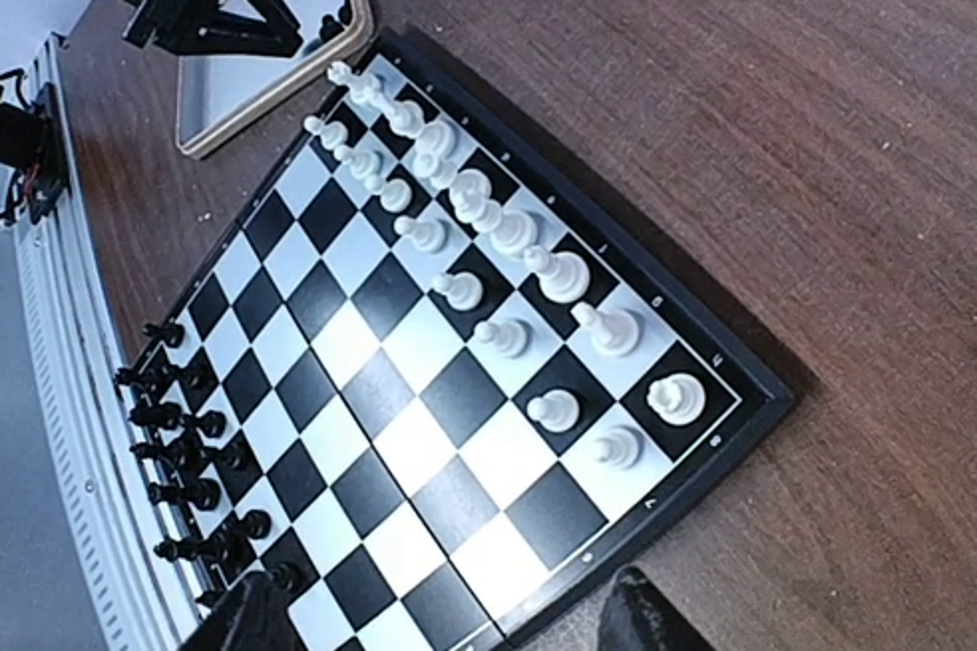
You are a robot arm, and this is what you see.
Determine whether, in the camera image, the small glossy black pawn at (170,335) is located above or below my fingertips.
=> above
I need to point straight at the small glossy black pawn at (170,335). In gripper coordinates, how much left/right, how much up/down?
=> left: 16.0 centimetres, then down: 12.0 centimetres
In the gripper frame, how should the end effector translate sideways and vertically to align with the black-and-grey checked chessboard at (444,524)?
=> right: 0.4 centimetres, then down: 12.3 centimetres
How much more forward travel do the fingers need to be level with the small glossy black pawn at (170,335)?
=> 26.9 centimetres
